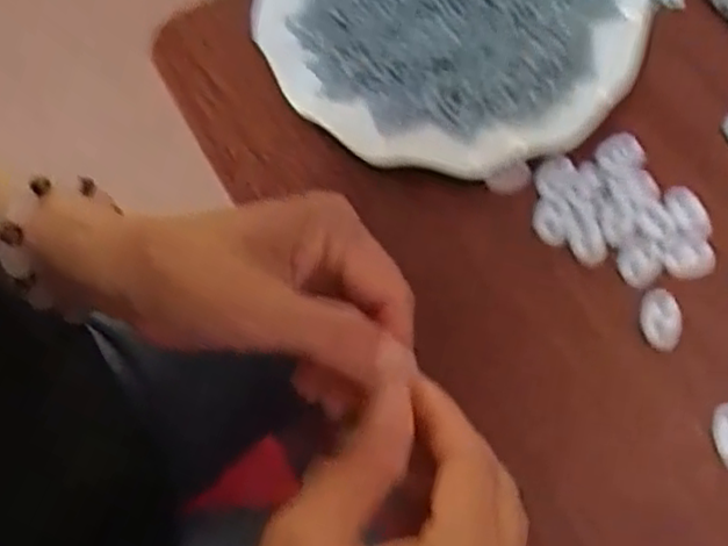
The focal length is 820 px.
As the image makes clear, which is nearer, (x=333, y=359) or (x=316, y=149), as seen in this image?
(x=333, y=359)

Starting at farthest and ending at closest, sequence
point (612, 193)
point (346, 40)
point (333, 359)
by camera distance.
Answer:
point (346, 40) > point (612, 193) > point (333, 359)

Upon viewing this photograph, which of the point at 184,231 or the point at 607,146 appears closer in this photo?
the point at 184,231

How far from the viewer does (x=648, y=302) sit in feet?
1.15

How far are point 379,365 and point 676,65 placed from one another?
23.7cm

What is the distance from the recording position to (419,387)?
27.9 cm

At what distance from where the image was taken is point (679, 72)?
0.40 meters

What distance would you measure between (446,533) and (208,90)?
0.919 feet

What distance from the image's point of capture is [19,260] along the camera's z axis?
32.2 centimetres

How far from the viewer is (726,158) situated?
38.8 centimetres

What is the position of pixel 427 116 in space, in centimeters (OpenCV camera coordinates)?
(3.1, -7.6, 39.8)

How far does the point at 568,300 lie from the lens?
36.5cm

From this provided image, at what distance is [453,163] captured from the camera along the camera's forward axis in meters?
0.38

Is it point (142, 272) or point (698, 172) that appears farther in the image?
point (698, 172)

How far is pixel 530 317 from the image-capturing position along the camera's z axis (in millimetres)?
365

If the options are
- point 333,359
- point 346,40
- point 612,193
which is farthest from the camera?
point 346,40

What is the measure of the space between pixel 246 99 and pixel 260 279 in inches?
6.69

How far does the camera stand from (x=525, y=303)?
1.206ft

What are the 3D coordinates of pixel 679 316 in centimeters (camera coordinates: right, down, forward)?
(13.8, 1.9, 34.8)

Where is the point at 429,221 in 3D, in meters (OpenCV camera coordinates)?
(0.030, -0.024, 0.378)

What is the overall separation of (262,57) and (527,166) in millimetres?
143

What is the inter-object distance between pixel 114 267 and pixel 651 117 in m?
0.26

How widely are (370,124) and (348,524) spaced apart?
0.679 ft
